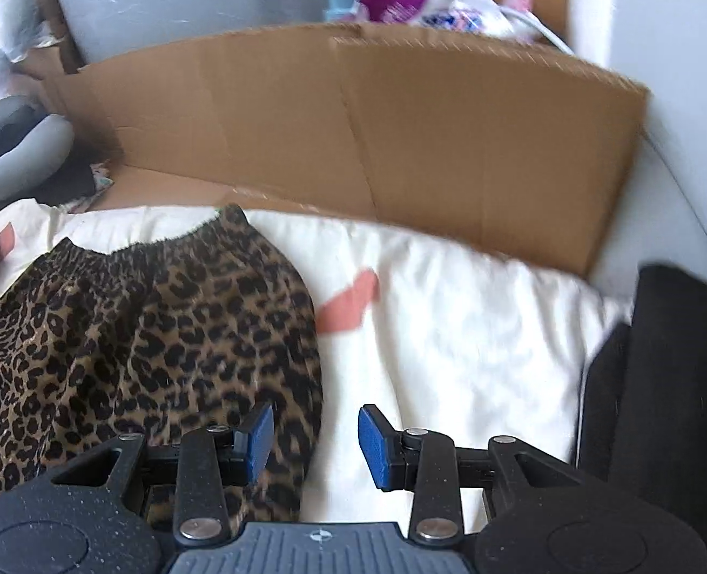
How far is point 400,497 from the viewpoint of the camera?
0.24 m

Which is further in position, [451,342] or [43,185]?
[43,185]

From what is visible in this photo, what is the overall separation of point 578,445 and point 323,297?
0.25 m

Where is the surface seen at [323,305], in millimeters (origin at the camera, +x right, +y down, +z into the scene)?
(-27, 17, 365)

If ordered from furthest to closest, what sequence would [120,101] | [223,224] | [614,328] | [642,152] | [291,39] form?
1. [120,101]
2. [223,224]
3. [291,39]
4. [614,328]
5. [642,152]

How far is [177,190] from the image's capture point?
568mm

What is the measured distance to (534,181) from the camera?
299 millimetres

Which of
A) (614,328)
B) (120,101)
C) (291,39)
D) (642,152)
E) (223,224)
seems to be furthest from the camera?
(120,101)

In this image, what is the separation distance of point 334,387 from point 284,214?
0.769ft

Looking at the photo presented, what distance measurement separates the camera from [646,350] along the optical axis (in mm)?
255

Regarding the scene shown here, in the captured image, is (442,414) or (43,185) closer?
(442,414)

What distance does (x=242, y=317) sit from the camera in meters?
0.34

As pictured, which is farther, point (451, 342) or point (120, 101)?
point (120, 101)

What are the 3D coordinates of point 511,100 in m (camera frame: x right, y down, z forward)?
(0.114, -0.135, 0.251)

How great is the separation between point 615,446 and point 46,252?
656 mm

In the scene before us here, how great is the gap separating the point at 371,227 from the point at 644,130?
285mm

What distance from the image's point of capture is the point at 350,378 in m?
0.31

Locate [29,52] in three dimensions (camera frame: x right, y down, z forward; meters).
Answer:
(-0.561, -0.443, 0.445)

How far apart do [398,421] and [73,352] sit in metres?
0.34

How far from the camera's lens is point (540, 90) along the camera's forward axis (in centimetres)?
23.1

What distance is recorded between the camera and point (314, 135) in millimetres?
402

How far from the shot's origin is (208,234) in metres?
0.41

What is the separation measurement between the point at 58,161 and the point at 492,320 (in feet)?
2.35
